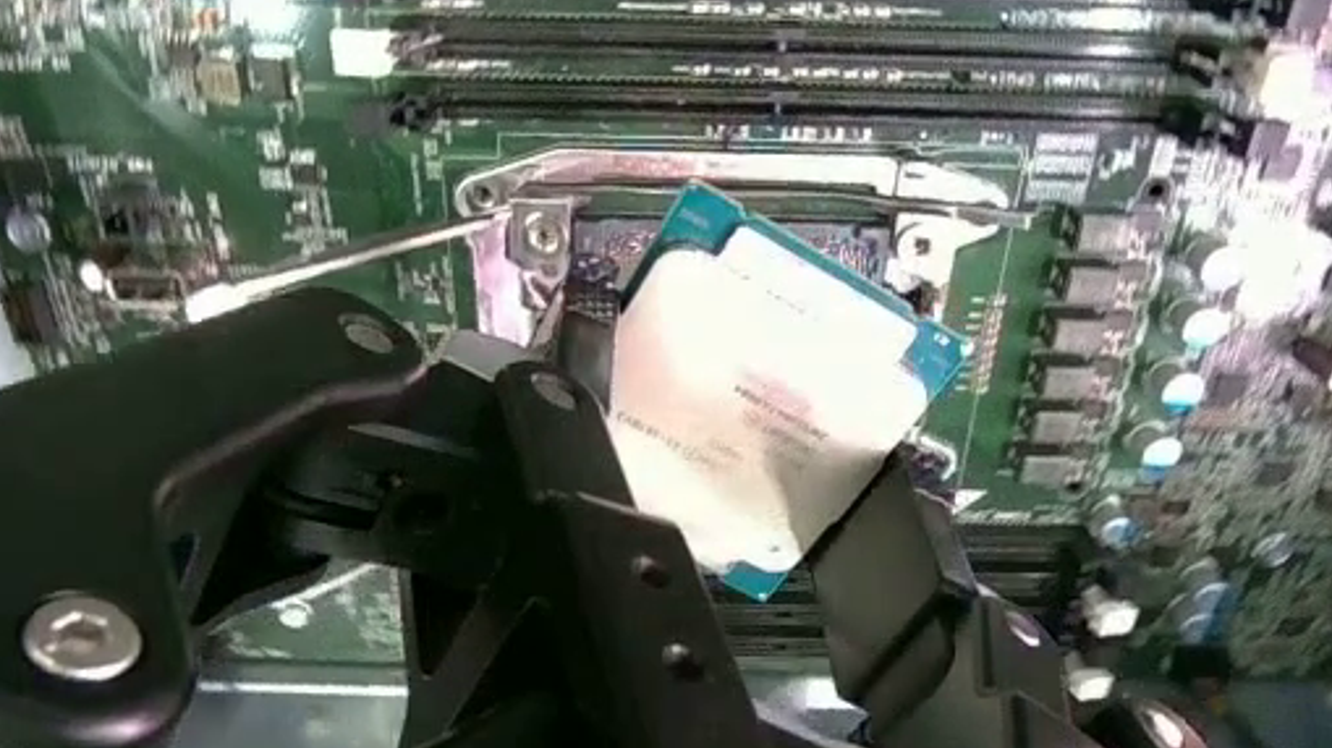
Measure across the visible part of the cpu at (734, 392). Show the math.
Actual size ≈ 4.3 cm
Opposite edges: (617, 320), (870, 476)
Size in pixels = √((870 − 617)² + (476 − 320)²) = 297 px
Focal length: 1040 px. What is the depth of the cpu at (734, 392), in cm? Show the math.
Depth = focal length × actual size / size in pixels = 1040 × 4.3 / 297 = 15.1 cm
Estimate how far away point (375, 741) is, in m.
0.242
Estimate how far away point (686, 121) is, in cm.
18.3
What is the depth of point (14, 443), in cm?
7.1
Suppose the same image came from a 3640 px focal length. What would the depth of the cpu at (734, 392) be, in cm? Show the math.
Depth = focal length × actual size / size in pixels = 3640 × 4.3 / 297 = 52.7 cm
